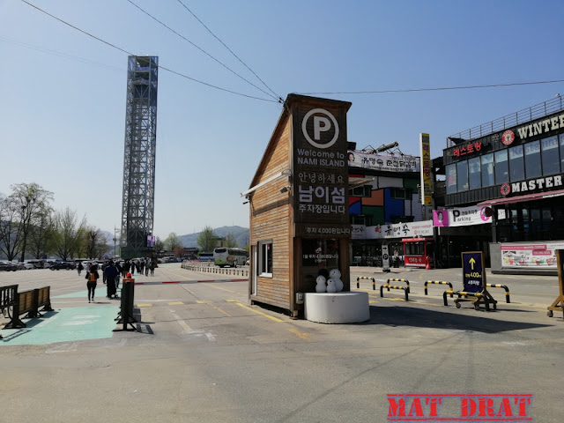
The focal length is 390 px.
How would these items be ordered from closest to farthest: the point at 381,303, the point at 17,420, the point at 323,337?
the point at 17,420 < the point at 323,337 < the point at 381,303

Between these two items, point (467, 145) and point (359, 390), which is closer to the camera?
point (359, 390)

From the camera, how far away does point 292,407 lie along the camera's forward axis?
4859mm

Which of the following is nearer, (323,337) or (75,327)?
(323,337)

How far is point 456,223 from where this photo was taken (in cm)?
4056

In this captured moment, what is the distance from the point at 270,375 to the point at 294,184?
7111 millimetres

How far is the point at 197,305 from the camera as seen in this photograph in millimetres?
16156

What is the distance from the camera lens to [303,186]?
1259 cm

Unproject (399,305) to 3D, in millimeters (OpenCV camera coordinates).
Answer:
(4663, 3720, 15617)

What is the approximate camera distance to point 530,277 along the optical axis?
92.5ft

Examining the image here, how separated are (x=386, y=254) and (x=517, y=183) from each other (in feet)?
41.6

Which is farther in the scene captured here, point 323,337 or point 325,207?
point 325,207

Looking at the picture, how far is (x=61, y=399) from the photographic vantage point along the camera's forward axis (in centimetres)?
526

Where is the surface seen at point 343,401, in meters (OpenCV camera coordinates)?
(0.79, 2.44, 5.06)

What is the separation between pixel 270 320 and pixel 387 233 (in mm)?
40617

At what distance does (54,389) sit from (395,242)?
4672 centimetres

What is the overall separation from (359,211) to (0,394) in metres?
55.4

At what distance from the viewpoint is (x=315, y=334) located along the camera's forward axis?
9.81 metres

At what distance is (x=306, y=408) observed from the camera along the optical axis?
482 centimetres

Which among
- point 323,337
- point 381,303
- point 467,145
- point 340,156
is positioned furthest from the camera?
point 467,145

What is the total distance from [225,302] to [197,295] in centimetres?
382

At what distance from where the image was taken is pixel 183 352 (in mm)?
8023

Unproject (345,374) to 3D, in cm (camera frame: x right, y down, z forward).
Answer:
(101, 260, 626)
